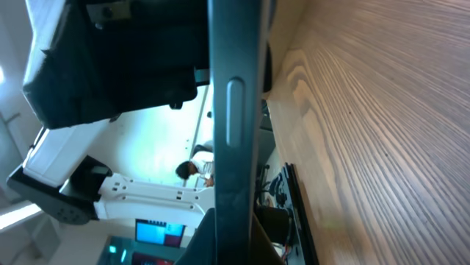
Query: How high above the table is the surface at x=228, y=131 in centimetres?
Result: It's 22.6 cm up.
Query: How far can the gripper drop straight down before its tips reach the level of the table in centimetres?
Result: I'd estimate 21.1 cm.
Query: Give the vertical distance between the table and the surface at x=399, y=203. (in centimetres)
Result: It's 0.0 cm up.
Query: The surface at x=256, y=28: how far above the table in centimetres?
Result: It's 22.7 cm up.
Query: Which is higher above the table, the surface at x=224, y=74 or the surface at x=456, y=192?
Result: It's the surface at x=224, y=74.
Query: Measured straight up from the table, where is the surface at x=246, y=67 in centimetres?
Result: It's 22.6 cm up.
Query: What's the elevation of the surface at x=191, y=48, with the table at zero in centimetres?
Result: Its height is 24.7 cm.
